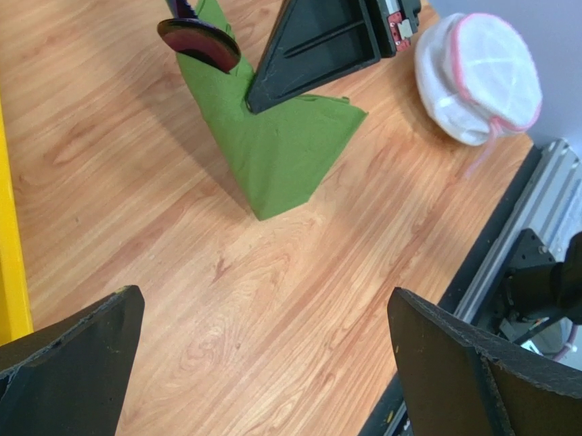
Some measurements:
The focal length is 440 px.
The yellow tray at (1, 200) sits 20.5 centimeters from the gripper's fingertips.
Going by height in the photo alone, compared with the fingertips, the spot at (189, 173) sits higher.
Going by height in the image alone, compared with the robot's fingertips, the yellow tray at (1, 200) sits higher.
